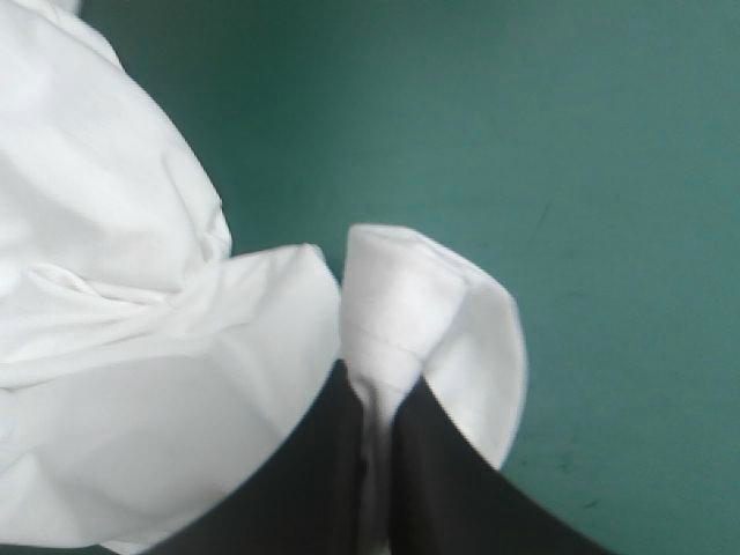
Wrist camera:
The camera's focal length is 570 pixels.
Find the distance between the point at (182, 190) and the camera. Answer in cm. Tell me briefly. Roughly 31.7 centimeters from the viewpoint.
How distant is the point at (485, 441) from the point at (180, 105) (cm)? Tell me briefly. I'd say 24.8 centimeters.
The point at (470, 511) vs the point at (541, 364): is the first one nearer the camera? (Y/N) Y
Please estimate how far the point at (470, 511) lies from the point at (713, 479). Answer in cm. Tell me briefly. The distance is about 29.4 centimeters.
